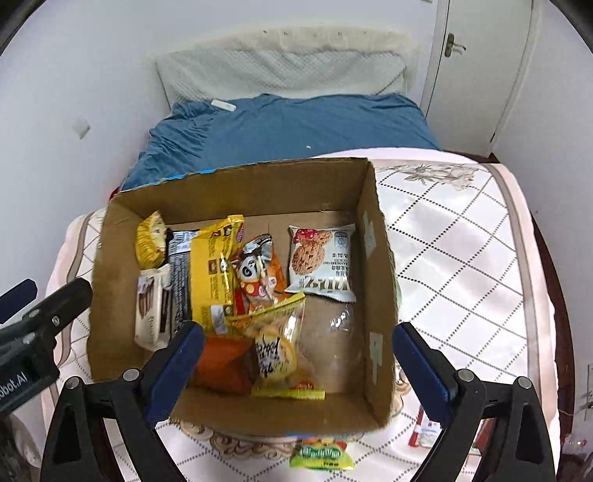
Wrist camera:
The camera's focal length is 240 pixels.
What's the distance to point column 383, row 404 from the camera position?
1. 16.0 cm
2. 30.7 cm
1

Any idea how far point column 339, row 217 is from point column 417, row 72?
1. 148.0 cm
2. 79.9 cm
1

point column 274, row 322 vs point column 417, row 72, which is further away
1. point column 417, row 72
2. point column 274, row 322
1

